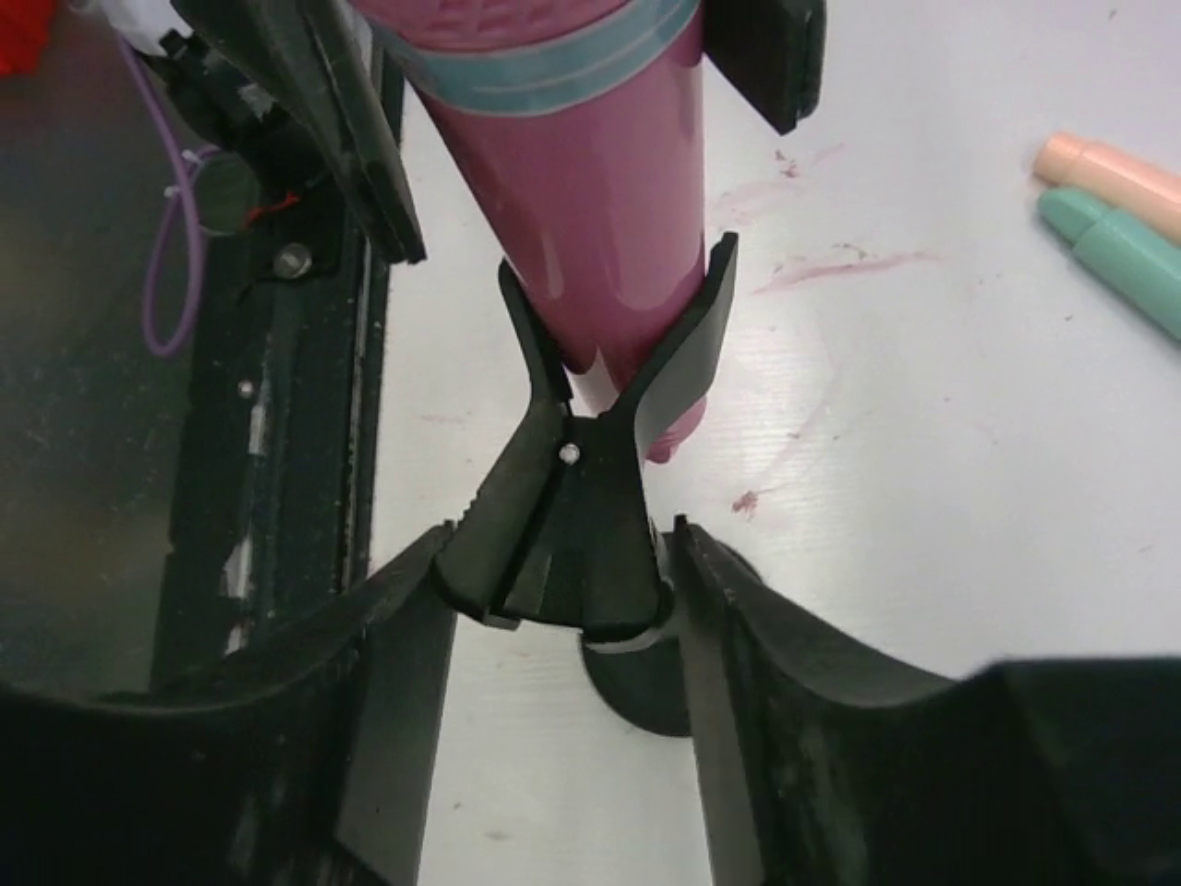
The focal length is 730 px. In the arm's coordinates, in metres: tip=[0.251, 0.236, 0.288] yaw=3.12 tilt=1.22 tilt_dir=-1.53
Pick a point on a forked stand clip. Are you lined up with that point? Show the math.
Forked stand clip: at (591, 453)
Spot straight below the gripper: (565, 542)
Gap right in the picture ≈ 0.011 m
Gap up in the picture ≈ 0.008 m
Picture right, in the arm's axes = (cos(yaw), sin(yaw)) = (cos(3.12), sin(3.12)) = (-1.000, 0.022)
Picture up, in the arm's axes = (-sin(yaw), cos(yaw)) = (-0.022, -1.000)
Move = gap right × picture right + gap up × picture up = 0.011 × (-1.000, 0.022) + 0.008 × (-0.022, -1.000) = (-0.011, -0.008) m
New position = tip + move = (0.251, 0.236) + (-0.011, -0.008) = (0.240, 0.228) m
Length of the move = √((-0.011)² + (-0.008)²) = 0.014 m
Lined up (within 0.02 m)? 0.014 < 0.02, so yes
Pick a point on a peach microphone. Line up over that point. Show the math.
Peach microphone: at (1108, 176)
Spot straight below the gripper: (565, 542)
Gap right in the picture ≈ 0.263 m
Gap up in the picture ≈ 0.250 m
Picture right, in the arm's axes = (cos(yaw), sin(yaw)) = (cos(3.12), sin(3.12)) = (-1.000, 0.022)
Picture up, in the arm's axes = (-sin(yaw), cos(yaw)) = (-0.022, -1.000)
Move = gap right × picture right + gap up × picture up = 0.263 × (-1.000, 0.022) + 0.250 × (-0.022, -1.000) = (-0.269, -0.244) m
New position = tip + move = (0.251, 0.236) + (-0.269, -0.244) = (-0.018, -0.008) m
Length of the move = √((-0.269)² + (-0.244)²) = 0.363 m
Lined up to begin with (within 0.02 m)? 0.363 ≥ 0.02, so no
